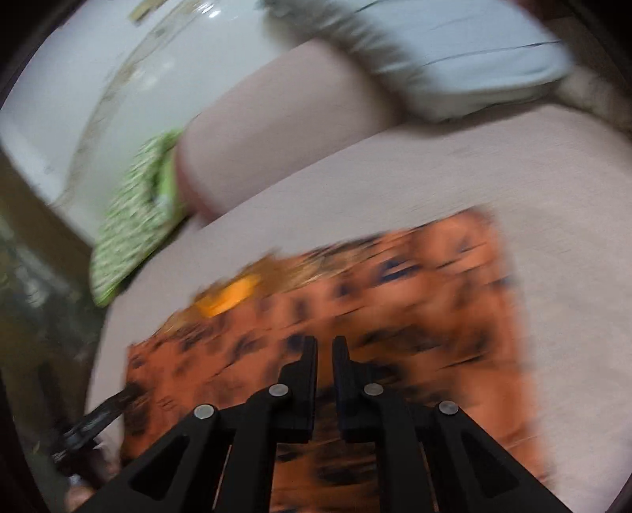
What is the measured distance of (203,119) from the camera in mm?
412

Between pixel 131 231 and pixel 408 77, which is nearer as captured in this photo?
pixel 408 77

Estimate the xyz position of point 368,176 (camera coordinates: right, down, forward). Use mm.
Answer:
(63, -132, 303)

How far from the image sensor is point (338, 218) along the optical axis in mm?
289

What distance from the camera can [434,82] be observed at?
0.583 feet

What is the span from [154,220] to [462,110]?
609 millimetres

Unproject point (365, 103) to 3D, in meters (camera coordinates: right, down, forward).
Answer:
(0.069, -0.270, 0.315)

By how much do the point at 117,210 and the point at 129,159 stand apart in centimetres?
32.9

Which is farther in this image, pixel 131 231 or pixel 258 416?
pixel 131 231

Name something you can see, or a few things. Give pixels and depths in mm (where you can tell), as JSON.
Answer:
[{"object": "beige backrest", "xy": [284, 130], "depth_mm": 366}, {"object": "garment", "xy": [415, 296]}, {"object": "blue pillow", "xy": [454, 55]}]

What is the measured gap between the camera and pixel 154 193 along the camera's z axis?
1.654 feet

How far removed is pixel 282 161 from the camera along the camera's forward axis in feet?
1.329

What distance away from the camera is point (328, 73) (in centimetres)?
29.5

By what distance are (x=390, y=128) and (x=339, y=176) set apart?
130 millimetres

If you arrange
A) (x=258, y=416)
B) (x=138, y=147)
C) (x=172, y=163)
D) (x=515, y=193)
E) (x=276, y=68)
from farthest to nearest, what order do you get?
(x=138, y=147) → (x=172, y=163) → (x=276, y=68) → (x=515, y=193) → (x=258, y=416)

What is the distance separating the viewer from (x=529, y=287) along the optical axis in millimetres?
135

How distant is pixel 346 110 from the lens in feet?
1.074

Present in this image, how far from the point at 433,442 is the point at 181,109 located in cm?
87.0
